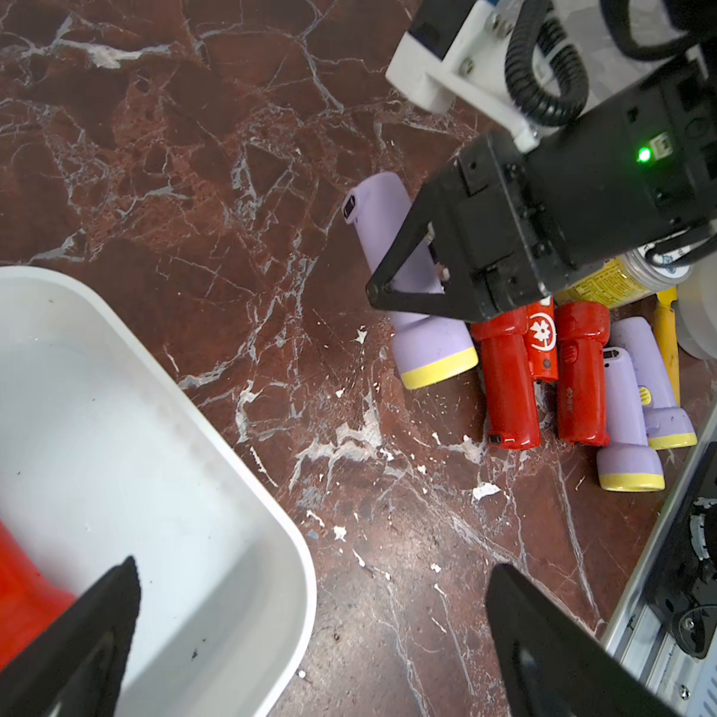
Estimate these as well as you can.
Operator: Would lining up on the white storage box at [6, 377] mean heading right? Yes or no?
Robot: no
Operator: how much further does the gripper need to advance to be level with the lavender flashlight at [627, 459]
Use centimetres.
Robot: 20.7 cm
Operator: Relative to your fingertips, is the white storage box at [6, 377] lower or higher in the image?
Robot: higher
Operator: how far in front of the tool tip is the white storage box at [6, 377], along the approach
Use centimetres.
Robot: 15.1 cm
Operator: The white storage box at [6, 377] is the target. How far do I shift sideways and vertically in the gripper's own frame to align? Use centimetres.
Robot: left 18.7 cm and down 3.4 cm
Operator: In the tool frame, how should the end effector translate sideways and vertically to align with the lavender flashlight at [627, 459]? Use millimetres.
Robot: right 271 mm and down 142 mm
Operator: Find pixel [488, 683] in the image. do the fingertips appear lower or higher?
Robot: higher
